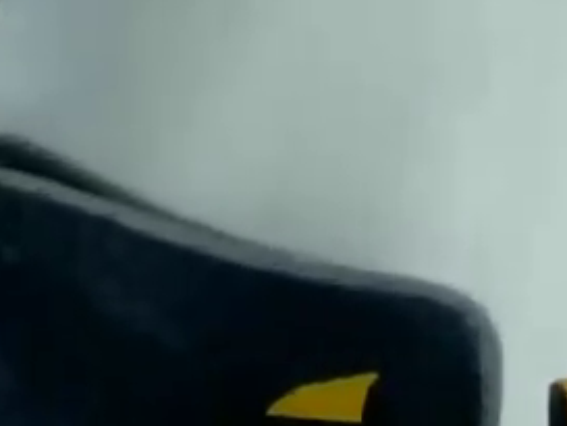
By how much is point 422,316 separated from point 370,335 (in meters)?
0.022

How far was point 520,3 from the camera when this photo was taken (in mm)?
203

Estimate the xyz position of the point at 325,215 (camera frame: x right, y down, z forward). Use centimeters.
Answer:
(1.8, 0.1, 19.0)

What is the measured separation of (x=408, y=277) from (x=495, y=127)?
8.3 centimetres

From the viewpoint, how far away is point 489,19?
0.667ft

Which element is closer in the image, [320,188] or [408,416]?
[408,416]

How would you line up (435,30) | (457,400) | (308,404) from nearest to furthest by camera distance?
(308,404), (457,400), (435,30)

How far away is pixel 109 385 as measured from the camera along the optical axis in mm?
180

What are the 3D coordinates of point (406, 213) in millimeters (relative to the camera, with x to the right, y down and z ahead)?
(53, 0, 184)

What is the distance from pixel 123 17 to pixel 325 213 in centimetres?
18.3

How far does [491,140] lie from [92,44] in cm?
24.3

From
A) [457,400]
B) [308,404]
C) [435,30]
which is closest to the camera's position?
[308,404]

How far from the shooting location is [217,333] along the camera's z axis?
0.583 feet

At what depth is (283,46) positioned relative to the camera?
0.219m

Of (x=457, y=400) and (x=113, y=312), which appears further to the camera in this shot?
(x=113, y=312)

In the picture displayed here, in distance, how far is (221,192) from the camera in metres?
0.203

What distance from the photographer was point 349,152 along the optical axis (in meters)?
0.196

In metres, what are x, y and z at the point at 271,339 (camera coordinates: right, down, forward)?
(-0.007, 0.050, 0.173)

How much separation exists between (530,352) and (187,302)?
0.479 ft

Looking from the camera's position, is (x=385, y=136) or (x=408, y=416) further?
(x=385, y=136)

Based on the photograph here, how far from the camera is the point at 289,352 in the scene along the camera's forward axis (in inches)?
6.70

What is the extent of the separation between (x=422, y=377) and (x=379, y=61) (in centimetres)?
14.9

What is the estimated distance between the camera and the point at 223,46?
0.227 meters
